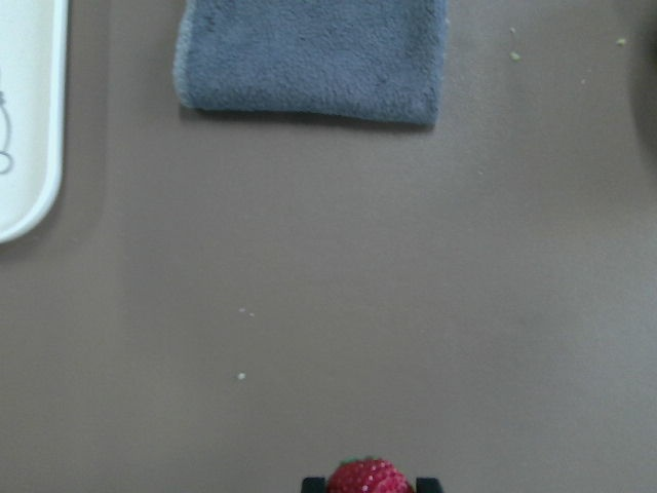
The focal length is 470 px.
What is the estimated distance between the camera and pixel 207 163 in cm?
22.9

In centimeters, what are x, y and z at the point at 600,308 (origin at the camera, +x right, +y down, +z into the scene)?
(11.9, 2.8, 20.8)

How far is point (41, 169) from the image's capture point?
22.9cm

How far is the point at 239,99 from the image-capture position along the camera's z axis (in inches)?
8.62

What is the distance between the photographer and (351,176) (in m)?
0.223

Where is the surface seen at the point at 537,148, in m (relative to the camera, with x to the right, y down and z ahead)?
(0.096, -0.045, 0.220)

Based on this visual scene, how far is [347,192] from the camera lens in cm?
22.3

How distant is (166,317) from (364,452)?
10.8 centimetres

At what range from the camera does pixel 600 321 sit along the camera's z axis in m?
0.208

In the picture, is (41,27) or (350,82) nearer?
(350,82)

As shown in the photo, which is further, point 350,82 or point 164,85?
point 164,85

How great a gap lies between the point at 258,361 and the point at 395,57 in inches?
6.00

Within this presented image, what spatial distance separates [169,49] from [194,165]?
2.45 inches

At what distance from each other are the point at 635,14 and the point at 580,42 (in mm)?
30

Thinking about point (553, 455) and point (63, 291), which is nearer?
point (553, 455)

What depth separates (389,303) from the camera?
0.703 feet

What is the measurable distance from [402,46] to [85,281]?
0.185m

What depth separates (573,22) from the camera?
22.7 cm

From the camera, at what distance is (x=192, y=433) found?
211 millimetres

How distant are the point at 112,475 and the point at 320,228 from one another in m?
0.144

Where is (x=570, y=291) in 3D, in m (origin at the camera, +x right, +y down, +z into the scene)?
(0.107, 0.020, 0.210)
